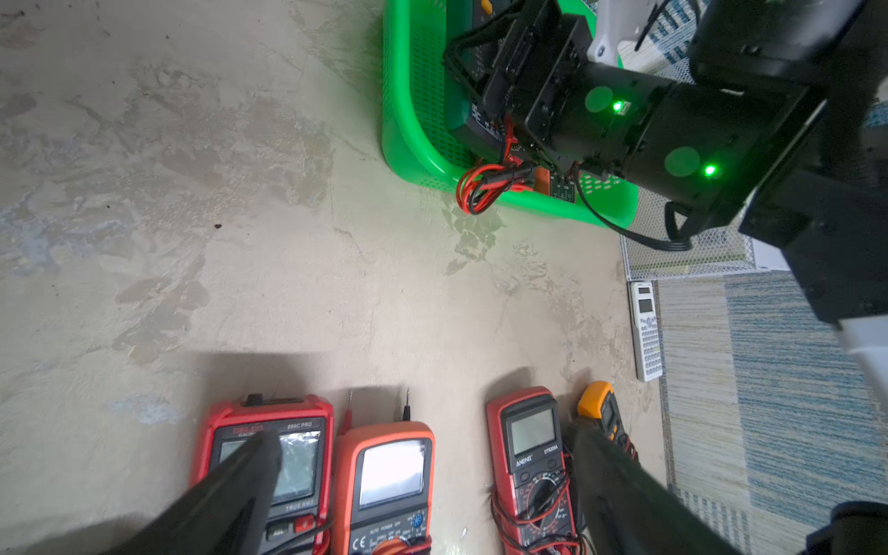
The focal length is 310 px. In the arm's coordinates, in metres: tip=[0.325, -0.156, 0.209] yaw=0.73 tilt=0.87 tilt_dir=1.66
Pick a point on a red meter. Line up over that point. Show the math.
Red meter: pixel (297, 419)
Where the gripper would land: (290, 375)
Offset right in the picture ≈ -0.004 m
Offset up in the picture ≈ -0.021 m
Picture right, in the arm's axes = (cos(yaw), sin(yaw)) = (cos(0.73), sin(0.73)) = (0.745, 0.667)
Picture up, in the arm's axes = (-sin(yaw), cos(yaw)) = (-0.667, 0.745)
Move = offset right × picture right + offset up × picture up = -0.004 × (0.745, 0.667) + (-0.021) × (-0.667, 0.745) = (0.011, -0.018) m
New position = tip + move = (0.325, -0.156) + (0.011, -0.018) = (0.336, -0.174) m
Distance to move = √(0.011² + (-0.018)²) = 0.021 m
Lined up already (within 0.02 m)? 0.021 ≥ 0.02, so no
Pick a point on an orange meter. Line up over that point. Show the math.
Orange meter: pixel (384, 471)
Where the gripper would land: (290, 375)
Offset right in the picture ≈ 0.063 m
Offset up in the picture ≈ -0.066 m
Picture right, in the arm's axes = (cos(yaw), sin(yaw)) = (cos(0.73), sin(0.73)) = (0.745, 0.667)
Picture up, in the arm's axes = (-sin(yaw), cos(yaw)) = (-0.667, 0.745)
Move = offset right × picture right + offset up × picture up = 0.063 × (0.745, 0.667) + (-0.066) × (-0.667, 0.745) = (0.091, -0.007) m
New position = tip + move = (0.325, -0.156) + (0.091, -0.007) = (0.416, -0.163) m
Distance to move = √(0.091² + (-0.007)²) = 0.091 m
Lined up already (within 0.02 m)? 0.091 ≥ 0.02, so no
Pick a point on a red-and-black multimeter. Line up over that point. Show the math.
Red-and-black multimeter: pixel (532, 500)
Where the gripper would land: (290, 375)
Offset right in the picture ≈ 0.245 m
Offset up in the picture ≈ -0.135 m
Picture right, in the arm's axes = (cos(yaw), sin(yaw)) = (cos(0.73), sin(0.73)) = (0.745, 0.667)
Picture up, in the arm's axes = (-sin(yaw), cos(yaw)) = (-0.667, 0.745)
Move = offset right × picture right + offset up × picture up = 0.245 × (0.745, 0.667) + (-0.135) × (-0.667, 0.745) = (0.273, 0.063) m
New position = tip + move = (0.325, -0.156) + (0.273, 0.063) = (0.598, -0.093) m
Distance to move = √(0.273² + 0.063²) = 0.280 m
Lined up already (within 0.02 m)? 0.280 ≥ 0.02, so no
